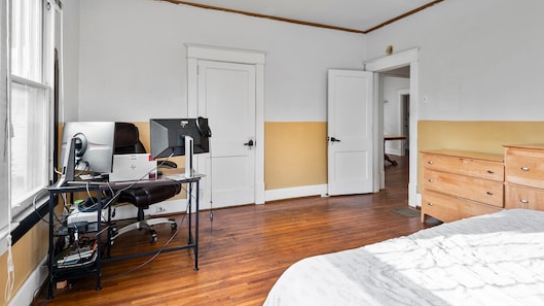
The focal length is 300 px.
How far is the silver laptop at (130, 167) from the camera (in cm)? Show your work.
Edges: (111, 168), (157, 166)
Physical size ≈ 35.9 cm
Size in pixels = √((157 − 111)² + (168 − 166)²) = 46 px
Distance = focal length × physical size / size in pixels = 300 × 35.9 / 46 = 234.1 cm
